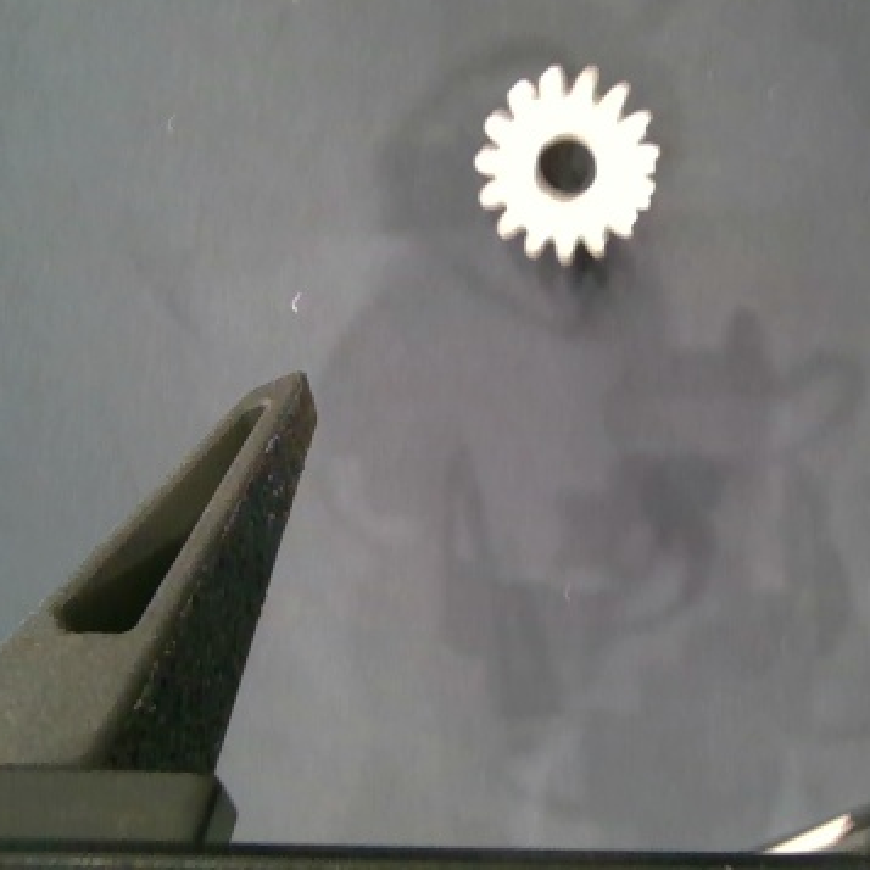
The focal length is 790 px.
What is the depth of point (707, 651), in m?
0.27
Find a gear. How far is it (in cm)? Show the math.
Position in the image: (564, 164)
Edge pixels: (476, 165), (654, 165)
Span in pixels = 654 − 476 = 178 px
Actual span ≈ 4.2 cm
Distance from the camera = focal length × actual span / span in pixels = 790 × 4.2 / 178 = 18.6 cm
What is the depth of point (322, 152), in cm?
20.4
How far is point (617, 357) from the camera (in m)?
0.23
